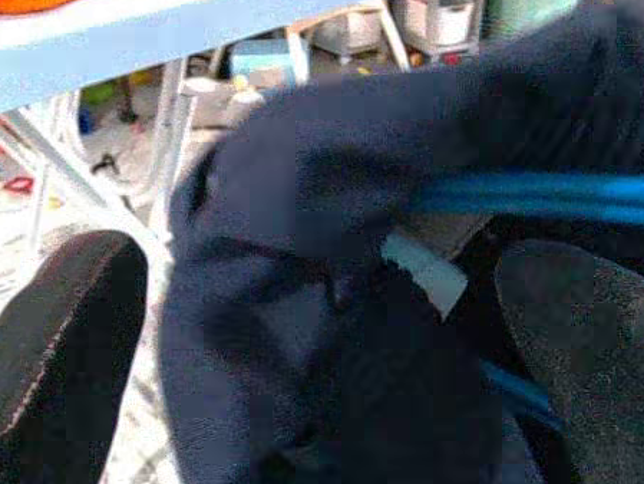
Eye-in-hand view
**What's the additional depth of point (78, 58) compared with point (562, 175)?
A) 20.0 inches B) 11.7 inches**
B) 11.7 inches

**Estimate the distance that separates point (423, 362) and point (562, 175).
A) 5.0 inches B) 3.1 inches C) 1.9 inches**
C) 1.9 inches

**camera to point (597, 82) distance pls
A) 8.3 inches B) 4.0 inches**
B) 4.0 inches

